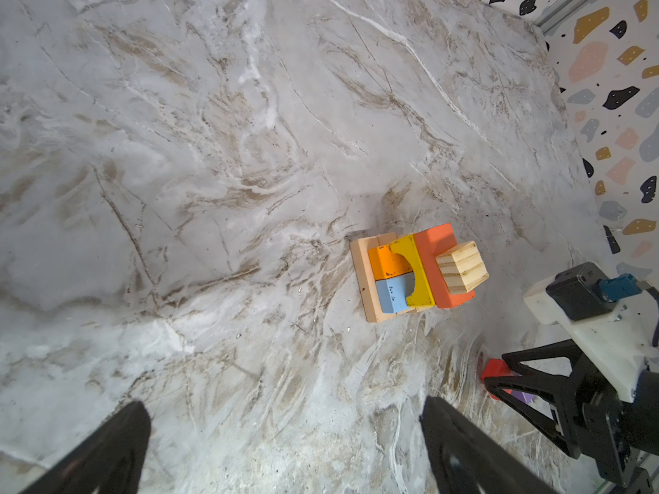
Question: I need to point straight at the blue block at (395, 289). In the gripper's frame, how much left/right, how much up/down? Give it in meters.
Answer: You'd move 0.098 m right and 0.047 m down.

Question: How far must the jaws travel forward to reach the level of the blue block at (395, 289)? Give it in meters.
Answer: Roughly 0.151 m ahead of the tips.

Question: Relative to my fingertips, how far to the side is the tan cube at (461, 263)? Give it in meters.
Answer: About 0.129 m right, I think.

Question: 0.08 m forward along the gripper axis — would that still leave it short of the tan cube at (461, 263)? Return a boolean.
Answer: true

